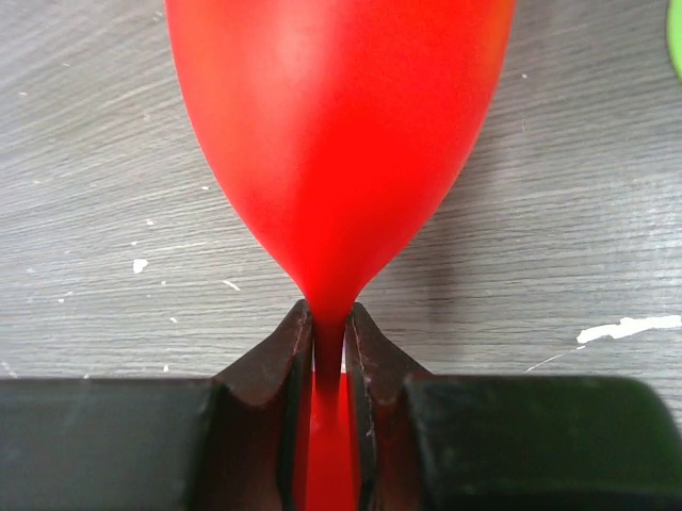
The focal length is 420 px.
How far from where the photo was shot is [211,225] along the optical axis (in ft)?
0.695

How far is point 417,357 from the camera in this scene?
0.591 feet

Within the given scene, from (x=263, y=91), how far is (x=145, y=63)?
0.521 ft

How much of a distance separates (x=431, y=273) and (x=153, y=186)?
15.2 cm

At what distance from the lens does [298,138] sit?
0.302 ft

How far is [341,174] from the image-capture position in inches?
3.74

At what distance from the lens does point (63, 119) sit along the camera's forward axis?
9.53 inches

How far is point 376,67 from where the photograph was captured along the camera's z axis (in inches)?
3.31

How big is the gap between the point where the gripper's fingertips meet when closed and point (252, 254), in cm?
7.1

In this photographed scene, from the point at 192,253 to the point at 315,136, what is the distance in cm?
15.0

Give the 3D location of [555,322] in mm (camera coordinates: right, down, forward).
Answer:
(82, 23, 155)

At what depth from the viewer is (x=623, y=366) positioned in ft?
0.487

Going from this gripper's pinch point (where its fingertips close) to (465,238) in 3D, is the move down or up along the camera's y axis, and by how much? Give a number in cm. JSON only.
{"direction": "up", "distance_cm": 2.6}

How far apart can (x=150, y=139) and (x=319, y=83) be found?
0.165m

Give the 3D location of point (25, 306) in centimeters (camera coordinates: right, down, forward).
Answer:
(-22.0, 3.2, 29.3)

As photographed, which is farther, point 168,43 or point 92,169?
point 92,169

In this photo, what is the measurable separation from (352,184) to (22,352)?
32.6 cm

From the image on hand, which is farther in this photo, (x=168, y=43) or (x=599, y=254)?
(x=168, y=43)

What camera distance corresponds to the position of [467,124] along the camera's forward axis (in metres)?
0.098

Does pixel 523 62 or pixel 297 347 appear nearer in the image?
pixel 297 347

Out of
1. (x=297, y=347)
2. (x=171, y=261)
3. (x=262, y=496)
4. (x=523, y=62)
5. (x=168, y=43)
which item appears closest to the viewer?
(x=262, y=496)

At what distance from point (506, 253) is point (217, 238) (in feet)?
0.445

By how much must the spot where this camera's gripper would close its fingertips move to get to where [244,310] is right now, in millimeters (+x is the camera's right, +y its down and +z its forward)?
(-44, 8, 64)

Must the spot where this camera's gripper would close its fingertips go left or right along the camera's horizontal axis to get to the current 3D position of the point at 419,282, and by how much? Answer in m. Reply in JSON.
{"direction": "right", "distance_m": 0.037}

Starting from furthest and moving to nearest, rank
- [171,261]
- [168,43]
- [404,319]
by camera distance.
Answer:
[171,261] → [168,43] → [404,319]

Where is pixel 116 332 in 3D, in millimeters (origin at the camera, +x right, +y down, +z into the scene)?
(-136, 45, 258)

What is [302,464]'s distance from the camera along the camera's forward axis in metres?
0.093
